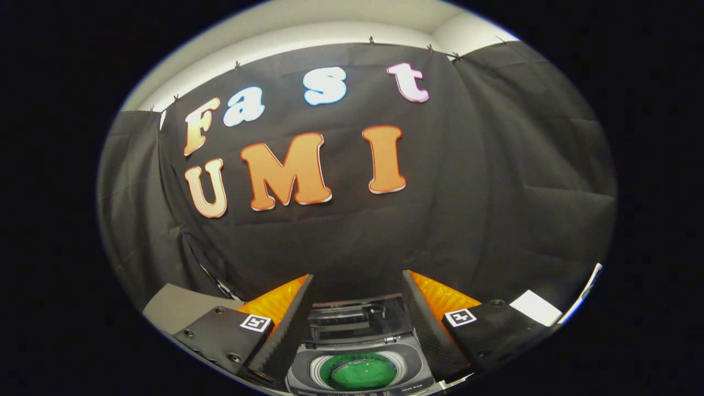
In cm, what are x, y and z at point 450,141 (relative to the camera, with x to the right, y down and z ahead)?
(45.1, -35.4, 72.8)

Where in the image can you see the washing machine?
(358, 357)

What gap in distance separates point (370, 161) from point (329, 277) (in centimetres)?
67.9

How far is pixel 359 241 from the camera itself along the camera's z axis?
2.687 feet

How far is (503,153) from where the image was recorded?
2.146 ft

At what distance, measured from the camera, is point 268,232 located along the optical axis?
78.2cm

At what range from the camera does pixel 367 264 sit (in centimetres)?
85.4

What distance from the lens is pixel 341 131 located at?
0.69 meters

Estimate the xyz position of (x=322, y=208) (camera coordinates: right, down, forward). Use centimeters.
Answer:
(-14.9, 1.3, 77.1)

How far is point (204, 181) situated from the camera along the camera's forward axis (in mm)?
680

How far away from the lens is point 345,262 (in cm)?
84.2

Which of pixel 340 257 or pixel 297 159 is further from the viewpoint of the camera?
pixel 340 257

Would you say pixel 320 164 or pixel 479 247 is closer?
pixel 320 164

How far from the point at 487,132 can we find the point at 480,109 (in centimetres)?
15.8

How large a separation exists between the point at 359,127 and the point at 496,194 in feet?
2.59

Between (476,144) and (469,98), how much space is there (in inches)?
12.82

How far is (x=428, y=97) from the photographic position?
2.214ft
